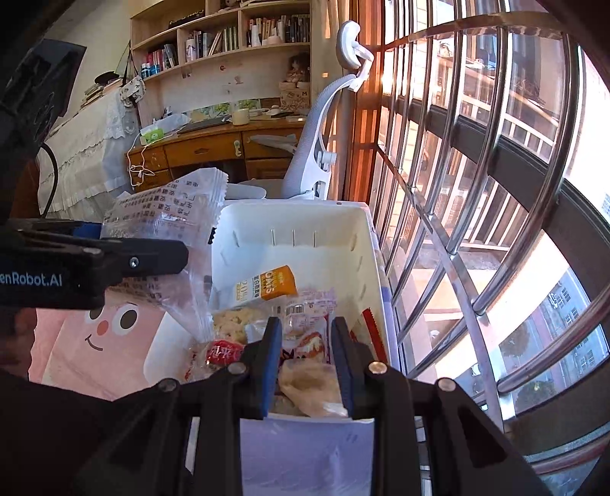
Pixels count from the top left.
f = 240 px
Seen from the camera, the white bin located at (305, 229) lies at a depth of 41.3 centimeters.
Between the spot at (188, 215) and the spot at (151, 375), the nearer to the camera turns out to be the spot at (188, 215).
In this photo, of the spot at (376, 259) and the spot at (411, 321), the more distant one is the spot at (411, 321).
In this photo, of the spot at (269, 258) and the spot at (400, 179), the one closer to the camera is the spot at (269, 258).
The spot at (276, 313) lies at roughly 28.5 centimeters from the camera.
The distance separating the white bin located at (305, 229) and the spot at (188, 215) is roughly 30.4 centimeters.
